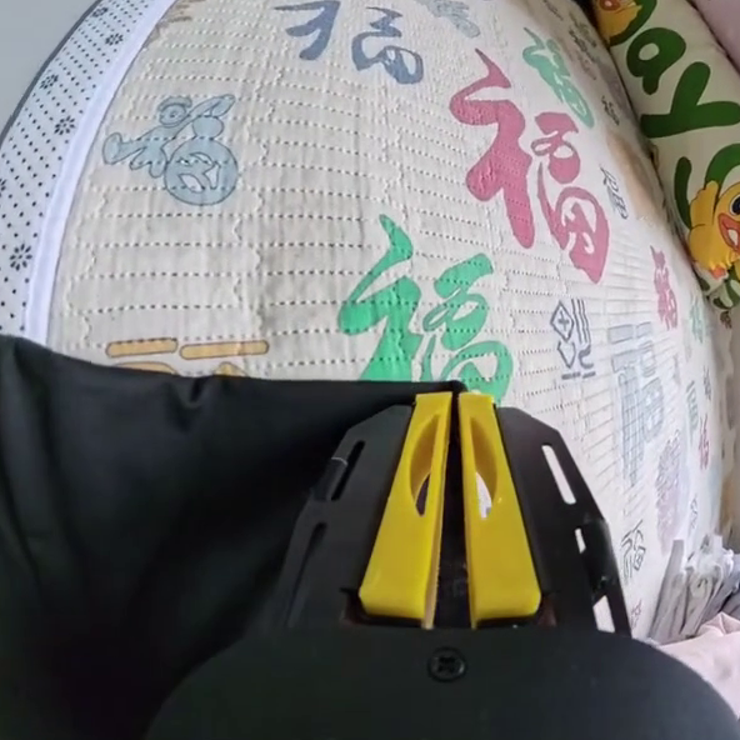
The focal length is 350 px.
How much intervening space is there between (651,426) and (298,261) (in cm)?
43.6

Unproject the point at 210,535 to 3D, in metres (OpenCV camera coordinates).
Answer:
(-0.075, 0.072, 0.143)

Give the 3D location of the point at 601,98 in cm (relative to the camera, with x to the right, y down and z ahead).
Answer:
(36.9, -49.4, 41.5)

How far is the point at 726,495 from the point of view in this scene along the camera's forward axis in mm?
639

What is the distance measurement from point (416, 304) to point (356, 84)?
161 millimetres

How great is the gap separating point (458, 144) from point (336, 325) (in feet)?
0.569

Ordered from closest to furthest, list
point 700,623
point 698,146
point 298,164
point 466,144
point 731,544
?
point 298,164, point 466,144, point 700,623, point 698,146, point 731,544

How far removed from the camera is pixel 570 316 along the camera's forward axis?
264 mm

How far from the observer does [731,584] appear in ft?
0.910

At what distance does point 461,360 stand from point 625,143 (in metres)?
0.598

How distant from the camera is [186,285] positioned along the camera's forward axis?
0.148m

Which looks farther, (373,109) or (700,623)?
(700,623)

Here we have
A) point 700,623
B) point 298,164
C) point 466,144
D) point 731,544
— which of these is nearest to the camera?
point 298,164

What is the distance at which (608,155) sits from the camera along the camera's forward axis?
1.224ft

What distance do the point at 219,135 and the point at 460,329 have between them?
0.581 feet

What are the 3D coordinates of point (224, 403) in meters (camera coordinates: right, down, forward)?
(-0.065, 0.014, 0.151)

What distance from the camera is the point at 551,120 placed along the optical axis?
0.304m

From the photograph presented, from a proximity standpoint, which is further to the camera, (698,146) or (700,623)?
(698,146)

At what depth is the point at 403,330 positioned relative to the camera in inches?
7.52

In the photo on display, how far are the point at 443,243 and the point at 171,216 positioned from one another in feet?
0.503

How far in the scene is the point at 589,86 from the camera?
395 mm

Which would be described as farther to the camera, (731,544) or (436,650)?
(731,544)

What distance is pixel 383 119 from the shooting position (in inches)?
7.90
